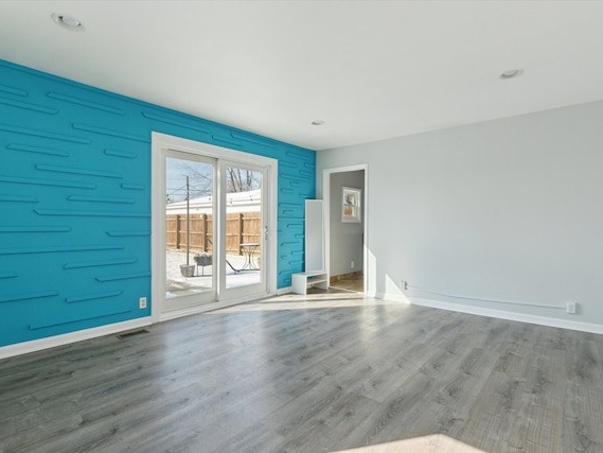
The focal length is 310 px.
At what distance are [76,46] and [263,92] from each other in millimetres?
1640

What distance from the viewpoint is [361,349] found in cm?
306

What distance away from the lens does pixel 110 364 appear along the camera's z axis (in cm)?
270

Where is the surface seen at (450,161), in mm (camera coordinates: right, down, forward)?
(2158, -934, 4535)

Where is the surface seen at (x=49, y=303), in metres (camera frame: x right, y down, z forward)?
(-2.41, 0.74, 3.01)

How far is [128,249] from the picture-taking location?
3.54 metres

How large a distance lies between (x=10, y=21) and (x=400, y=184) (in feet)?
15.3

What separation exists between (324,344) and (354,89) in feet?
8.68

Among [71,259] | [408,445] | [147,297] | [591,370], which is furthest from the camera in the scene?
[147,297]

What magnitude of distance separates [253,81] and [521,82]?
8.67 ft

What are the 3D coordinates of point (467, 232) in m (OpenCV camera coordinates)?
(2.32, 0.09, 4.38)

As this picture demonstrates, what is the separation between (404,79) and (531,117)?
206cm

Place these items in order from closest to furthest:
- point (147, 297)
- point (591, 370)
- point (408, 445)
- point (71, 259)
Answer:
point (408, 445) < point (591, 370) < point (71, 259) < point (147, 297)

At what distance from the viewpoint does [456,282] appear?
14.6ft

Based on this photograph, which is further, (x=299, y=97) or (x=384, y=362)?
(x=299, y=97)

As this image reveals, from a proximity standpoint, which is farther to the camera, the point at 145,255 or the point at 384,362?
the point at 145,255

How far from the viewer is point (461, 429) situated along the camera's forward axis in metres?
1.88

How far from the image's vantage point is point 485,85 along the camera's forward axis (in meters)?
3.18

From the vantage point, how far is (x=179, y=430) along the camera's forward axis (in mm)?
1862

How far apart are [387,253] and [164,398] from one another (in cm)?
387

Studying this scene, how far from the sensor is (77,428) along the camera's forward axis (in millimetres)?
1884

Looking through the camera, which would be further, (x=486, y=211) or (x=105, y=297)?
(x=486, y=211)

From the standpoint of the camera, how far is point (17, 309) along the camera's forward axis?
285 centimetres
